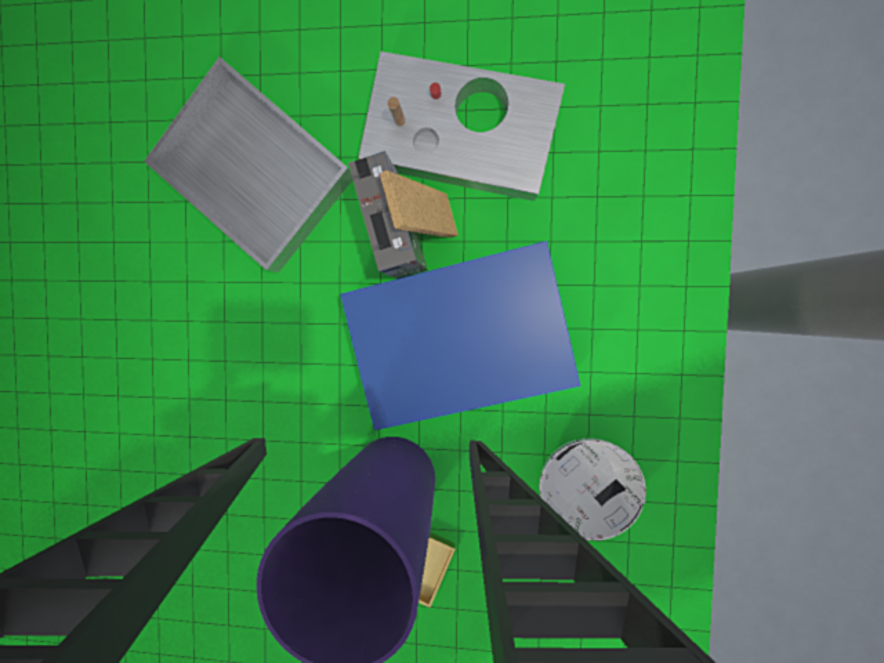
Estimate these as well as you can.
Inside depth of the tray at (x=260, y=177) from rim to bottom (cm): 1.9
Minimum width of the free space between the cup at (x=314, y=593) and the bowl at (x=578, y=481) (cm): 9.5
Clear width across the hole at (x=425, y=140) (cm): 2.4
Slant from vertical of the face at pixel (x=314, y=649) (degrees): 1
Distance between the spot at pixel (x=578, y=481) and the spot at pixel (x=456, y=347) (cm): 17.7
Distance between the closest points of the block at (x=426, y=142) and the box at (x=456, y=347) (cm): 4.4
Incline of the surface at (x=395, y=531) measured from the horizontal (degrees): 90
